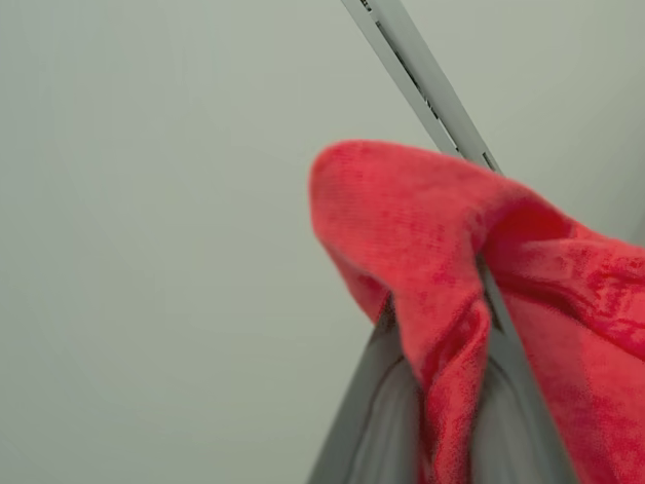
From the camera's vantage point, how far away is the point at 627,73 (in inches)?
36.80

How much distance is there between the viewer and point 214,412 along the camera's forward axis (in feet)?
1.844

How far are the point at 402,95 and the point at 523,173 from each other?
10.13 inches

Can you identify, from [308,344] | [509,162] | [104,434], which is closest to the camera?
[104,434]

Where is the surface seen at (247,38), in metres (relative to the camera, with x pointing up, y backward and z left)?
(0.229, -0.600, 0.081)

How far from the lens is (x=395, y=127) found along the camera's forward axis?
692mm

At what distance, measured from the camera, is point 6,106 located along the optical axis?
49.2 cm

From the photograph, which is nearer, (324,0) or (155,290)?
(155,290)

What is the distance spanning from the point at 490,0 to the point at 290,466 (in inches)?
29.30

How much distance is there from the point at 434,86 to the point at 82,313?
534mm

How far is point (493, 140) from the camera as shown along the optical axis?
30.46 inches

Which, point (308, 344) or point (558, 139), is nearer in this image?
point (308, 344)

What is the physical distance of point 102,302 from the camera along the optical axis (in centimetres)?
52.3

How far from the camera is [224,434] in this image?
0.565m

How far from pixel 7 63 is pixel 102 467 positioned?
1.238ft

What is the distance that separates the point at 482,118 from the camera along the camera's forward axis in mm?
766

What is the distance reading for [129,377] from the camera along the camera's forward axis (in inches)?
20.83

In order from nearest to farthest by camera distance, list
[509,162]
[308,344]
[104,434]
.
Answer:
[104,434] → [308,344] → [509,162]

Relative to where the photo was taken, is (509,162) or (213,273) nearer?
(213,273)

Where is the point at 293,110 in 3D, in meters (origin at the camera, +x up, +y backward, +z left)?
(0.157, -0.625, 0.032)

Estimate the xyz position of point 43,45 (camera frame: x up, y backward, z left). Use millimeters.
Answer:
(177, -508, 247)

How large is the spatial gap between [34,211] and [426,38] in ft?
1.751

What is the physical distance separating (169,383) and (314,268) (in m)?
0.202
